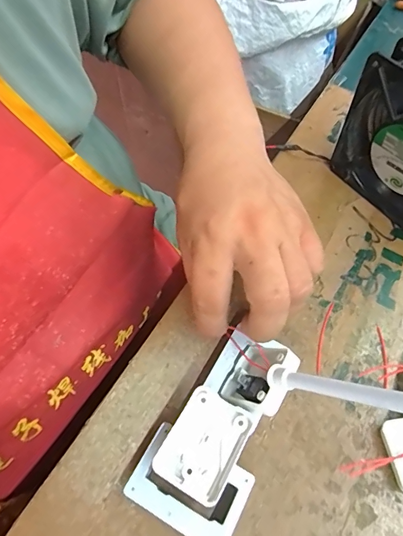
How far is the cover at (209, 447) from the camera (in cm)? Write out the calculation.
Opposite edges: (229, 402), (179, 491)
Actual size ≈ 5.6 cm
Apparent size = sqrt((229 - 179)^2 + (491 - 402)^2) = 102 px
Focal length ≈ 390 px
Depth = focal length * actual size / apparent size = 390 * 5.6 / 102 = 21.4 cm
